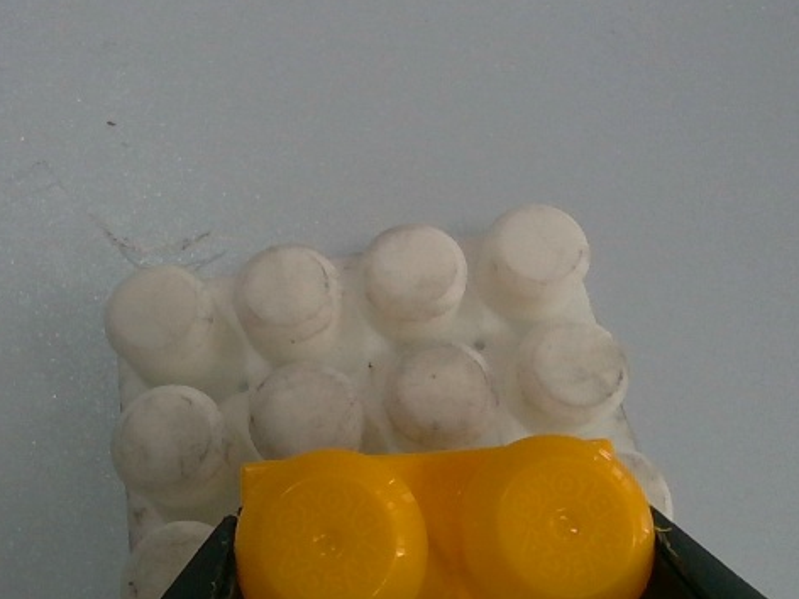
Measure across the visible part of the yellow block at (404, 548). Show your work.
Real span: about 5.2 cm
Edges: (238, 560), (652, 531)
Apparent span = sqrt((652 - 238)^2 + (560 - 531)^2) = 415 px
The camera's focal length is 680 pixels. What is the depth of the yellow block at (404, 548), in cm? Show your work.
Depth = focal length * real span / apparent span = 680 * 5.2 / 415 = 8.5 cm
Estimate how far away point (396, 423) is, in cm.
14.8
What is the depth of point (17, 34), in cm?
22.4
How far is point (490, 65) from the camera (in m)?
0.21
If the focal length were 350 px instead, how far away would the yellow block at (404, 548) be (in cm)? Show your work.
Depth = focal length * real span / apparent span = 350 * 5.2 / 415 = 4.4 cm
